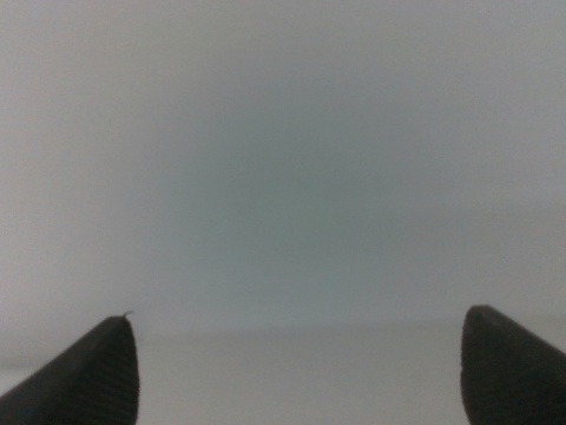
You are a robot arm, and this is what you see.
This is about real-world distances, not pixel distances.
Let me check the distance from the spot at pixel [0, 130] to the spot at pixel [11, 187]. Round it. 3 inches
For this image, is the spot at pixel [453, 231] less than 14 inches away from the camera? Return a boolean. false
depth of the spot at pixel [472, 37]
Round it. 23 inches
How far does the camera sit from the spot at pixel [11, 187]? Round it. 26 inches
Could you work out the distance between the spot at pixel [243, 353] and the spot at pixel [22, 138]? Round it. 15 inches
